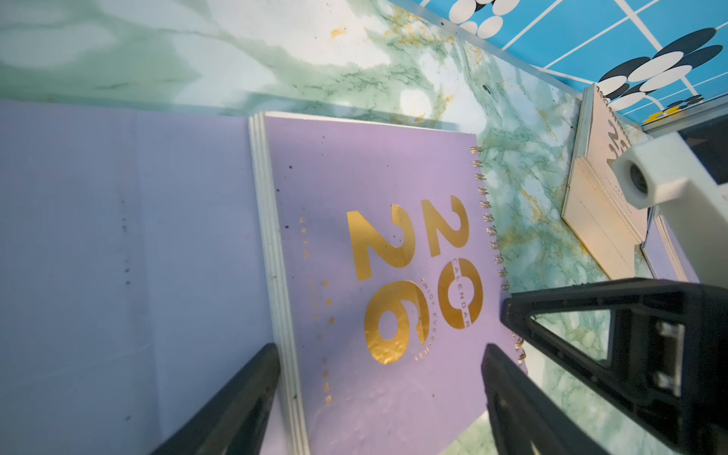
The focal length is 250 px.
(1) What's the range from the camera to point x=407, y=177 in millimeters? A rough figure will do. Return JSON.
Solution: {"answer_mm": 145}
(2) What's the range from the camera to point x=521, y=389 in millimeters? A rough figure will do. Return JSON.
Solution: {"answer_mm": 72}
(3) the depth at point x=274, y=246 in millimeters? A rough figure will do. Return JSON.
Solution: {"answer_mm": 106}
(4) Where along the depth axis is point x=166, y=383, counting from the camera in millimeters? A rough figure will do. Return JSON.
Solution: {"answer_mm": 85}
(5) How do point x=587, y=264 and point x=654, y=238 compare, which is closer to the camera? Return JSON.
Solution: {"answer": "point x=587, y=264"}
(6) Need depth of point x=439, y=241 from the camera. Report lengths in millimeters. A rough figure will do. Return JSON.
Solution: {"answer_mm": 148}
